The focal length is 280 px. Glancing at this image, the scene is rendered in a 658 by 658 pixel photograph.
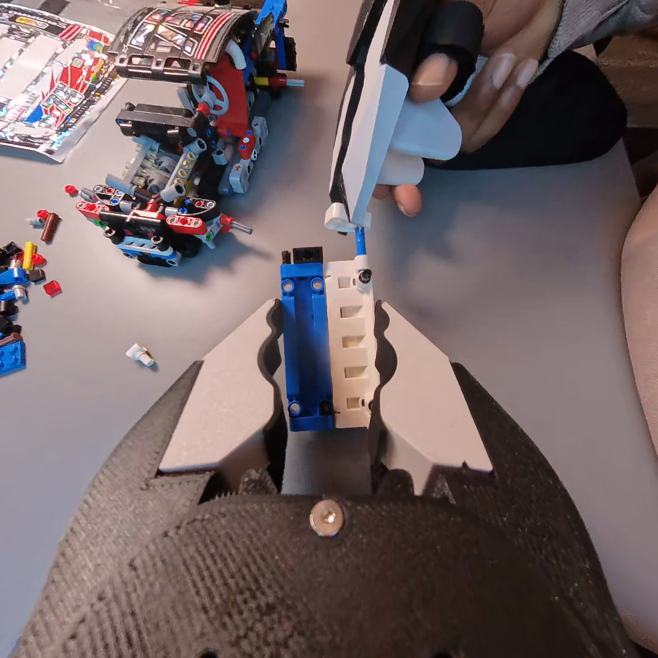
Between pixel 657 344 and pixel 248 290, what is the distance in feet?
0.817

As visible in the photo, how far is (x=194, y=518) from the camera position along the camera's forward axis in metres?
0.050

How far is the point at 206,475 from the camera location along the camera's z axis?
2.39 inches

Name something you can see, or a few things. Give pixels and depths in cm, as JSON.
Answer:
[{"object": "white slotted panel", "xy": [354, 341], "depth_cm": 14.9}, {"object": "blue pin", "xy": [360, 242], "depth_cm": 14.9}, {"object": "booklet", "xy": [46, 82], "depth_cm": 25.5}, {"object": "small white connector", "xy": [336, 218], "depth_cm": 14.4}, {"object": "blue panel", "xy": [308, 356], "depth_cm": 14.5}]

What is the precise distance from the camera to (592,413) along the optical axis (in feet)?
0.514

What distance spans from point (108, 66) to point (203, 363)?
0.368 meters

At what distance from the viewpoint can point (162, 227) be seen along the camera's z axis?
0.169m

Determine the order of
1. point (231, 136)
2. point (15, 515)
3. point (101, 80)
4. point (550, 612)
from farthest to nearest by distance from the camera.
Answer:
point (101, 80), point (231, 136), point (15, 515), point (550, 612)

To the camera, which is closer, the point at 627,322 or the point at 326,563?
the point at 326,563

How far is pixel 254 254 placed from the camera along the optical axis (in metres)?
0.199

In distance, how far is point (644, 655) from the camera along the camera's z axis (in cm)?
11.5

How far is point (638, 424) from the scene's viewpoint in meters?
0.154

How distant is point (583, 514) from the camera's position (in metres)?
0.140

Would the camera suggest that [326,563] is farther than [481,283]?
No

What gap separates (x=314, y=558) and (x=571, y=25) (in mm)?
284

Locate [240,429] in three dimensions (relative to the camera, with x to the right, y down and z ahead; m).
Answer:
(-0.022, 0.026, 0.070)

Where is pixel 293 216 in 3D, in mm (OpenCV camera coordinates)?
(-27, -86, 211)

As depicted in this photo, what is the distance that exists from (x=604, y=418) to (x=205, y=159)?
304mm
